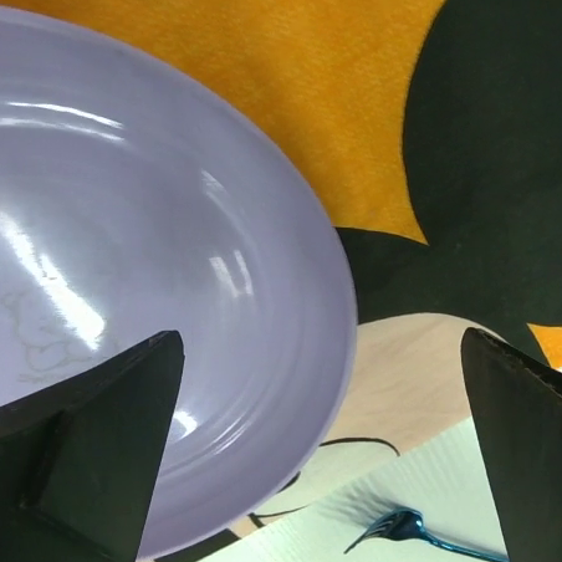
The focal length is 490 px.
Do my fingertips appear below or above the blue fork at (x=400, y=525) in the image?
Above.

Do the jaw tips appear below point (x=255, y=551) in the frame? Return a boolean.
False.

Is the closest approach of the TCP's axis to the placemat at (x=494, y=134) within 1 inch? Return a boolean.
False

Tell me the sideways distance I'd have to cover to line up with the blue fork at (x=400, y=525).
1.8 inches right.

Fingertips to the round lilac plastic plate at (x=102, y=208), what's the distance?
3.0 inches.

